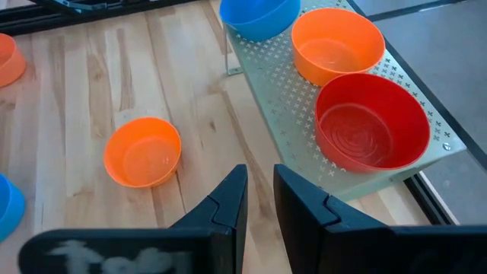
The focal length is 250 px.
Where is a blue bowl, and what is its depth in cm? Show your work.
Pixel: (240, 12)
Opposite edges: (223, 20), (293, 20)
Span in the image = 293 - 223 = 70 px
Physical span: about 10.0 cm
Distance from the camera = focal length * physical span / span in the image = 250 * 10.0 / 70 = 35.7 cm
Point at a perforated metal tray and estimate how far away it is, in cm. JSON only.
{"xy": [284, 93], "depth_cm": 33.4}
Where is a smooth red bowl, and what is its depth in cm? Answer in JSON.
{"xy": [370, 124], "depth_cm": 30.5}
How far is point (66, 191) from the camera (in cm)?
40.1
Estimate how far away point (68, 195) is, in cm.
39.8
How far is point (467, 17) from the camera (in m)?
2.004
